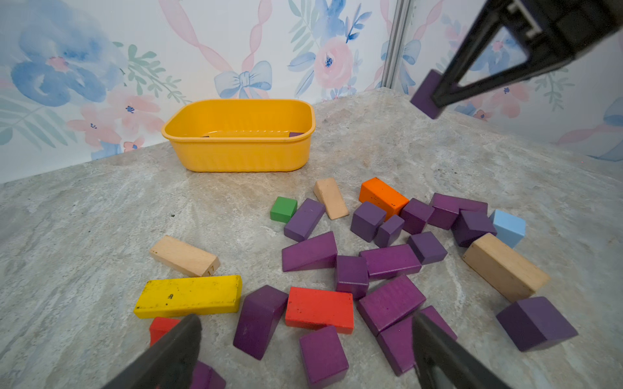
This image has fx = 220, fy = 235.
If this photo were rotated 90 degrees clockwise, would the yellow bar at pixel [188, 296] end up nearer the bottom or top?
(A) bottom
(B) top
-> (B) top
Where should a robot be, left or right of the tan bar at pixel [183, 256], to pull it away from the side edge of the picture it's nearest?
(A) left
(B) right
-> (B) right
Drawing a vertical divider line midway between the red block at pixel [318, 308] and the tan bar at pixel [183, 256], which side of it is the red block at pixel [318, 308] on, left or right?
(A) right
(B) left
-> (A) right
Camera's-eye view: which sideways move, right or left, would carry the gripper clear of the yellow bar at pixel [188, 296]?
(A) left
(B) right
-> (B) right
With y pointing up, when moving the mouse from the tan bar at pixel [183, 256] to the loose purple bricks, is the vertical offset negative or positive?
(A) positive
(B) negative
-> (B) negative
